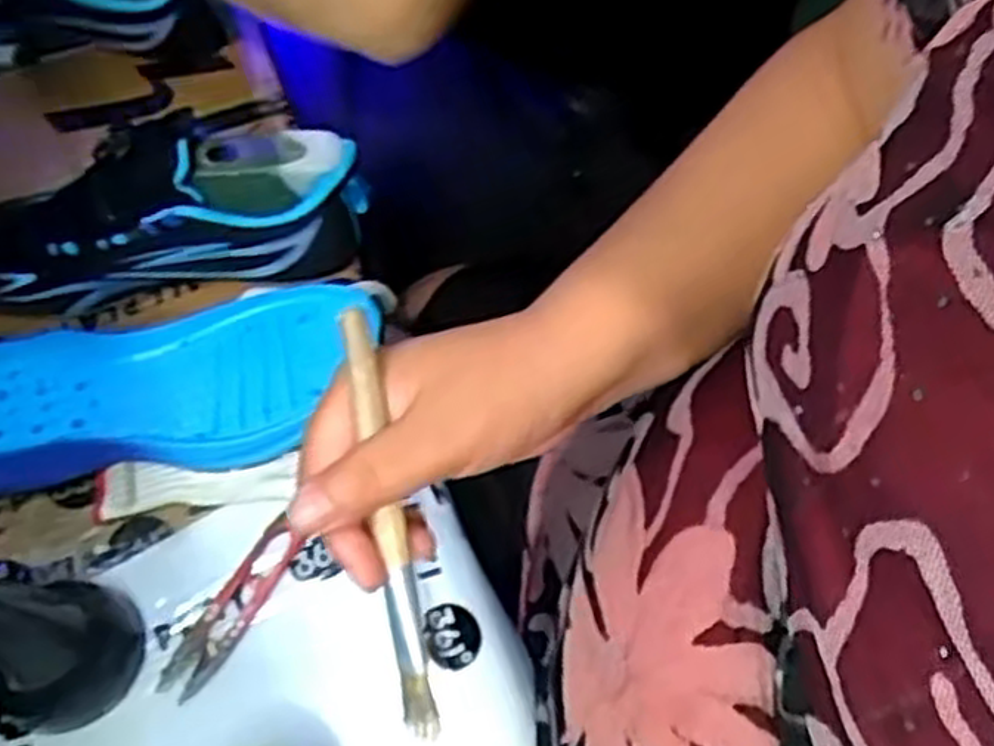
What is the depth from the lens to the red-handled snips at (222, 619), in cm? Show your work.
Edge pixels: (292, 530), (166, 691)
Real span across the line of sight ≈ 10.4 cm
Span in the image = √((292 - 166)² + (691 - 530)²) = 204 px
Focal length ≈ 980 px
Distance = focal length · real span / span in the image = 980 · 10.4 / 204 = 50.0 cm
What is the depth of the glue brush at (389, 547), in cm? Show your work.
Edge pixels: (353, 309), (427, 740)
Real span across the line of sight ≈ 15.5 cm
Span in the image = √((427 - 353)² + (740 - 309)²) = 437 px
Distance = focal length · real span / span in the image = 980 · 15.5 / 437 = 34.8 cm
